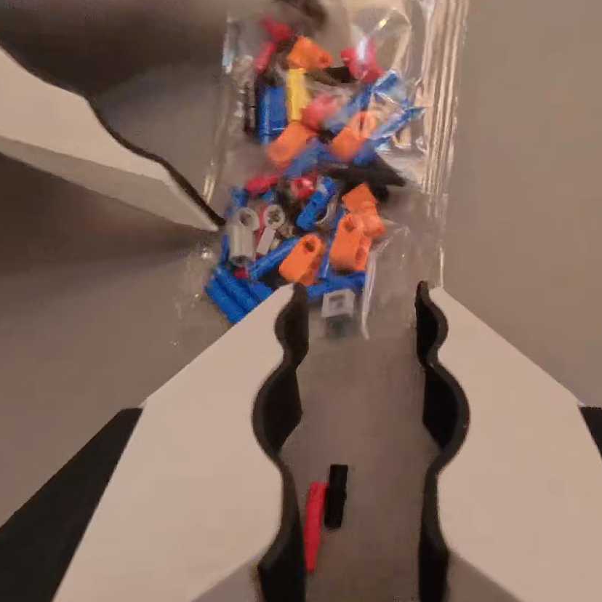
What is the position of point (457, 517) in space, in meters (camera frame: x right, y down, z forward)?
(0.020, 0.028, 0.072)

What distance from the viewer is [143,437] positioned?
89 millimetres

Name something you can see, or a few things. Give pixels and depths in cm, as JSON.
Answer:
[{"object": "black pin", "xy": [335, 494], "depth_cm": 15.6}]

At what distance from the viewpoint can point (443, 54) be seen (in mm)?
177

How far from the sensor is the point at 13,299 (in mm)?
216

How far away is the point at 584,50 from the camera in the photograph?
16.2cm

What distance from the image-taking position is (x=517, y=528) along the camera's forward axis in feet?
0.23

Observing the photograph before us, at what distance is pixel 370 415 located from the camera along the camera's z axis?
0.531 ft

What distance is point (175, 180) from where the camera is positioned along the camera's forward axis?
170 mm

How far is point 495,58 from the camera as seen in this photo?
171mm
